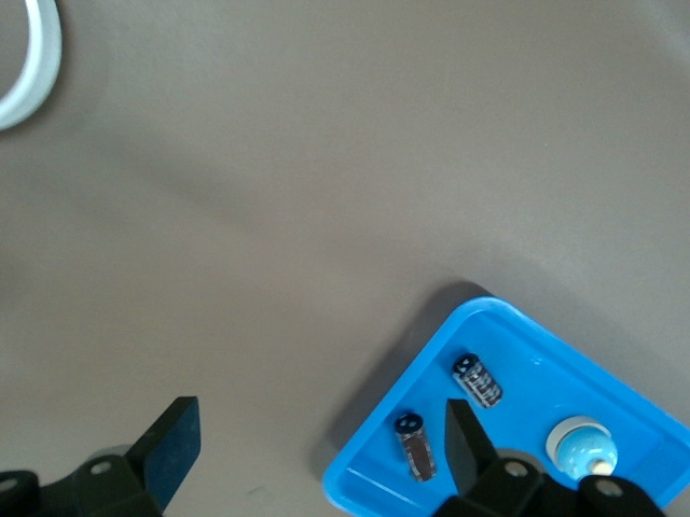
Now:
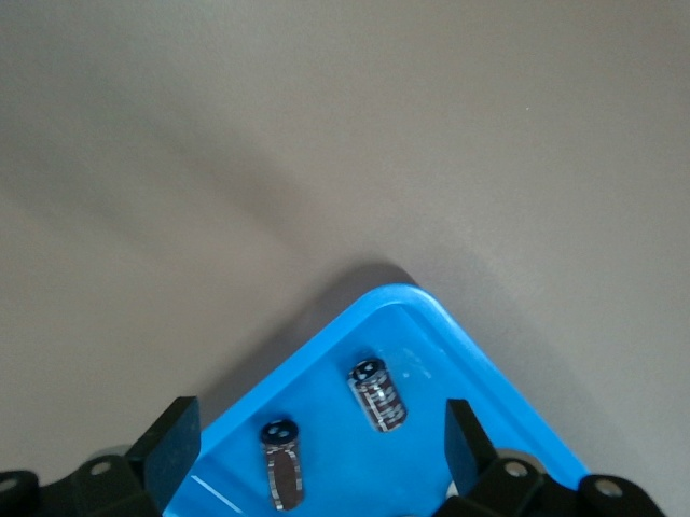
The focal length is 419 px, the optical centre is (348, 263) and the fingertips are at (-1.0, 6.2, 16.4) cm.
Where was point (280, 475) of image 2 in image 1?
[417, 455]
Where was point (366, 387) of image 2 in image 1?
[468, 377]
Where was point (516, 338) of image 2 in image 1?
[575, 315]
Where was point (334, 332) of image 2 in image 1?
[438, 343]
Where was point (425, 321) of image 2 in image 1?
[503, 320]
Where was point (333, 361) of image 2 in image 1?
[439, 363]
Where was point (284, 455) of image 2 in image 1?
[416, 440]
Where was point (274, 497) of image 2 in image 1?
[415, 472]
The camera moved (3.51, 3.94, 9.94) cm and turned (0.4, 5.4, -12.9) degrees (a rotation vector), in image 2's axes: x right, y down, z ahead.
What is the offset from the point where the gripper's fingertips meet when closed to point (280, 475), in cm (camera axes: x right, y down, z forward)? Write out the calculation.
Same point in image 1: (417, 455)
Lens distortion: small
Without the rotation = (417, 455) rotated by (-0.4, -5.4, 12.9) degrees = (333, 463)
Parallax in x = 333 - 280 = 53 px
Pixels from centre = 333 - 348 = -15 px
Depth = (focal length * move right - pixels from centre * move ahead) / parallax = (419 * 3.51 - (-15) * 9.94) / 53 = (1470.69 - (-149.1)) / 53 = 1619.79 / 53 = 30.6 cm
Right of the camera: about -5.0 cm
Down from the camera: about 15.7 cm
Offset = (right, down, depth) - fingertips = (-5.0, 15.7, 30.6) - (-1.0, 6.2, 16.4) = (-4.0, 9.5, 14.2) cm
Would closing now pinch that exact spot? no
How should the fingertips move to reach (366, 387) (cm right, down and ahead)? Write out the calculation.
Same point in image 1: (468, 377)
Lens distortion: small
Without the rotation = (468, 377) rotated by (-0.4, -5.4, 12.9) degrees = (399, 397)
Parallax in x = 399 - 366 = 33 px
Pixels from centre = 399 - 348 = 51 px
Depth = (focal length * move right - pixels from centre * move ahead) / parallax = (419 * 3.51 - 51 * 9.94) / 33 = (1470.69 - 506.94) / 33 = 963.75 / 33 = 29.2 cm
Right of the camera = (x - centre x) * depth / focal length = (366 - 348) * 29.2 / 419 = 1.3 cm
Down from the camera = (y - centre y) * depth / focal length = (387 - 263) * 29.2 / 419 = 8.6 cm
Offset = (right, down, depth) - fingertips = (1.3, 8.6, 29.2) - (-1.0, 6.2, 16.4) = (2.3, 2.4, 12.8) cm
Would closing now pinch that exact spot? no
